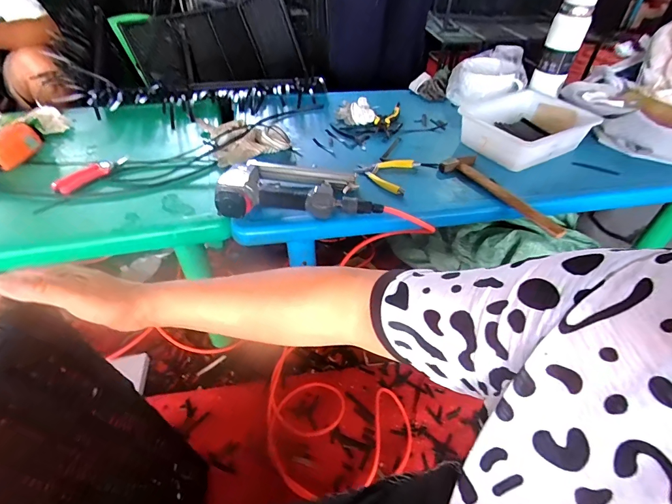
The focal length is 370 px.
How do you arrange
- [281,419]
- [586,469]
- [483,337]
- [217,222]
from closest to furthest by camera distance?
[586,469]
[483,337]
[217,222]
[281,419]

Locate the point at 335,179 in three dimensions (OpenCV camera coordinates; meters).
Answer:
(-0.001, -0.138, 0.697)

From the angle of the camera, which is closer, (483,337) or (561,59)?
(483,337)

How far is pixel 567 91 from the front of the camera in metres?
0.935

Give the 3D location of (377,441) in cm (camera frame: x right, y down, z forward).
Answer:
(9.4, 43.3, 83.9)

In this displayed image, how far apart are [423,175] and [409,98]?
0.378 metres

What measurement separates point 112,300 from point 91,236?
392 millimetres

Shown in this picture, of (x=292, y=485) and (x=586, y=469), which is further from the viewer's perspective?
(x=292, y=485)

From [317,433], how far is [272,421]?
107 mm

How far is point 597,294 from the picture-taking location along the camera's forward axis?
19.6 centimetres

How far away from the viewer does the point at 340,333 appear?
352 mm

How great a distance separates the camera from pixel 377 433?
841 mm

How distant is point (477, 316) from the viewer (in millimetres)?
249

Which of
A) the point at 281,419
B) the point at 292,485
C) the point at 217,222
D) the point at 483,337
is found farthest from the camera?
the point at 281,419

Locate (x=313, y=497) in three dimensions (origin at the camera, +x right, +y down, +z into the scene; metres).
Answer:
(-0.047, 0.510, 0.762)

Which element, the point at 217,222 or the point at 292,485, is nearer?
the point at 217,222

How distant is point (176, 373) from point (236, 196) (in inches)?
22.84

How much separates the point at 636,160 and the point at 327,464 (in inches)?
37.93

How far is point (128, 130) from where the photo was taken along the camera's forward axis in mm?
946

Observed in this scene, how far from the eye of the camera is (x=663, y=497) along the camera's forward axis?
0.524 ft

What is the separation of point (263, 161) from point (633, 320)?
66.3 centimetres

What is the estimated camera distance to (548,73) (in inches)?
39.73

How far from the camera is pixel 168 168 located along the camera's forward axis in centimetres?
77.7
